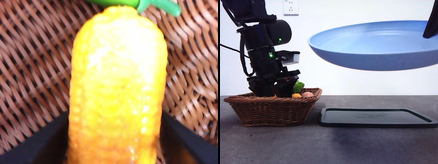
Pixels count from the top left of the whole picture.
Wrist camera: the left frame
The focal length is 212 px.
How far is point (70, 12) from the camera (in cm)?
13.9
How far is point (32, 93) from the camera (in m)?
0.139
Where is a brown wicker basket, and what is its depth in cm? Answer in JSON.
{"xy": [17, 70], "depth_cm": 13.8}
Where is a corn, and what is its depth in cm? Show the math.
Location: (117, 93)
Edges: (69, 89), (163, 94)
Apparent size = √((163 - 69)² + (94 - 89)²) = 94 px
Actual size ≈ 4.3 cm
Depth = focal length · actual size / apparent size = 212 · 4.3 / 94 = 9.7 cm
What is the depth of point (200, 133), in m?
0.144
